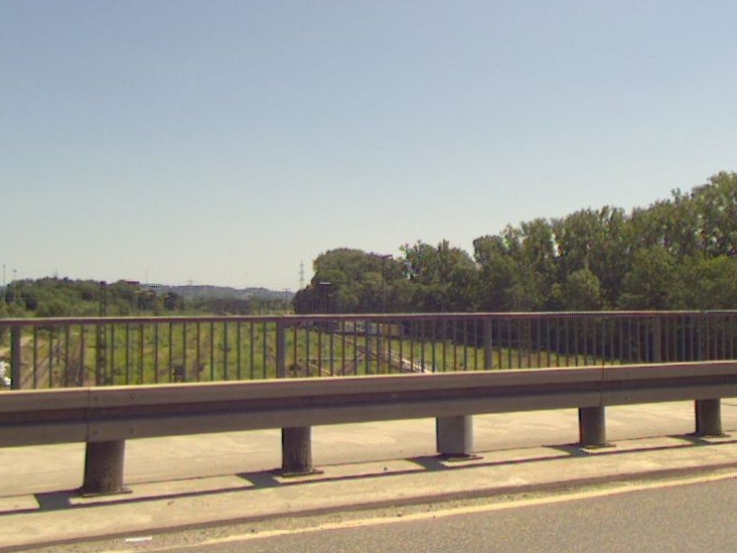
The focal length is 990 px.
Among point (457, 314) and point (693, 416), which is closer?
point (693, 416)

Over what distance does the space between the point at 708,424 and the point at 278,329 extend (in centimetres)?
411

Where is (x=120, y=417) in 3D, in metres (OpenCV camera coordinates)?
(-1.49, 0.81, 5.96)

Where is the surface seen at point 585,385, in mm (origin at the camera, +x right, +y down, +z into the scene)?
(1700, 825, 7797)

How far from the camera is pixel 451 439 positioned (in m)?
7.41

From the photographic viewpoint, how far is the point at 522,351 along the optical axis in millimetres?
11193

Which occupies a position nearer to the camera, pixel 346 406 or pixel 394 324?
pixel 346 406

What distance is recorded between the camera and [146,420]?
6046 millimetres

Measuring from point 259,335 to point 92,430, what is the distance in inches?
153

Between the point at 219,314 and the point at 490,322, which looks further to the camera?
the point at 490,322

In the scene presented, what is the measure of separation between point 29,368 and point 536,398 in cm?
441

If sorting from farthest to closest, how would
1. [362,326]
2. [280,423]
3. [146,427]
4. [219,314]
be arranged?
[362,326]
[219,314]
[280,423]
[146,427]

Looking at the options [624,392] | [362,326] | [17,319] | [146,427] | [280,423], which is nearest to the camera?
[146,427]

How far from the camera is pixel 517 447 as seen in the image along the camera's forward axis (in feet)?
25.6

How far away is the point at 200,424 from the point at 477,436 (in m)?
2.99

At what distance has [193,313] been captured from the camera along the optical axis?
937 cm

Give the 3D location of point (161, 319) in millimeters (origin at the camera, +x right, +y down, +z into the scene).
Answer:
(-1913, 385, 9162)

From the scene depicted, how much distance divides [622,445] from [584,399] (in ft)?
1.84

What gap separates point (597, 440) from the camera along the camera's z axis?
319 inches

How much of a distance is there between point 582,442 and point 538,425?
998mm

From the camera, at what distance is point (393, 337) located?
10.4 metres

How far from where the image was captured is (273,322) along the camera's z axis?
9682 mm

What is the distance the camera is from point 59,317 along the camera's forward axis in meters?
8.72
